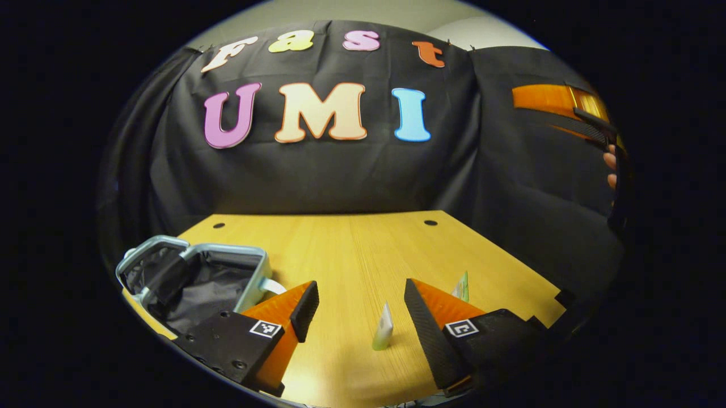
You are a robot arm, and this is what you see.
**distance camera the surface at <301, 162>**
646 mm

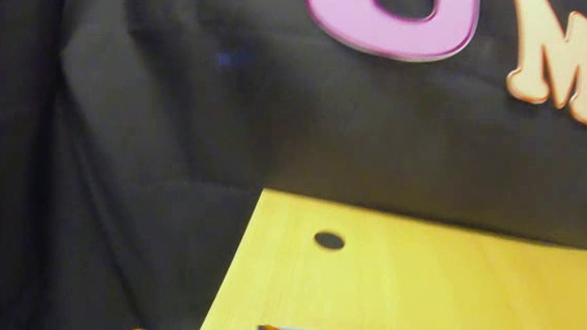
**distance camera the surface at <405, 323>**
385 mm

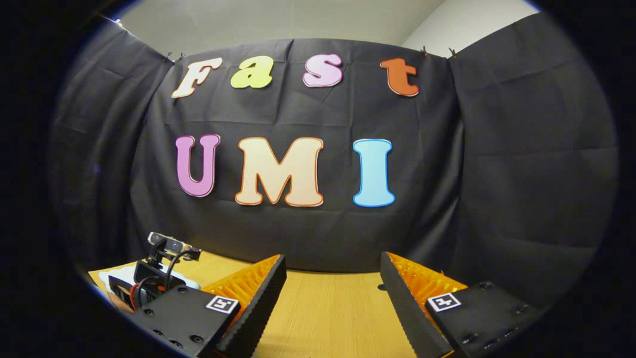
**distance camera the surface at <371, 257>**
733 mm

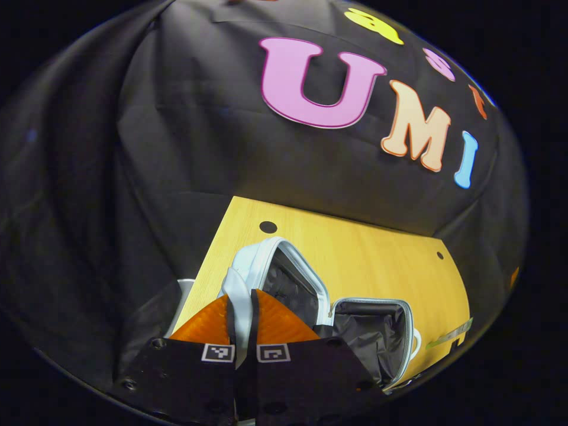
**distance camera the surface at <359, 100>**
395 mm

